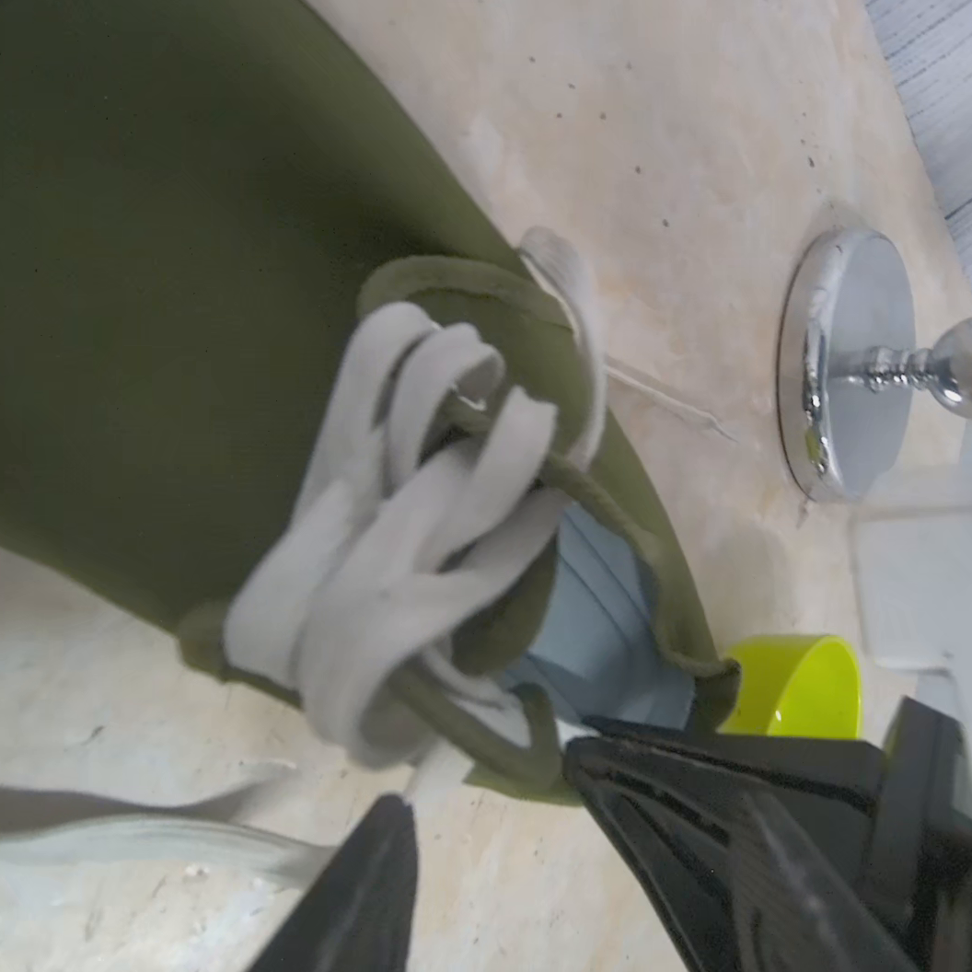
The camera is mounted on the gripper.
Say whether the chrome stand at pixel (846, 354) is less than 70 centimeters from the pincer tips.
Answer: Yes.
Please state the horizontal and vertical adjustment that aligns the gripper's axis with the olive green shoe at pixel (35, 259). A rough figure will do.
Answer: Left: 9 centimeters; up: 7 centimeters.
In gripper-forward terms, how far away is the olive green shoe at pixel (35, 259) from the tips? A rough figure will do.
Answer: 4 centimeters.
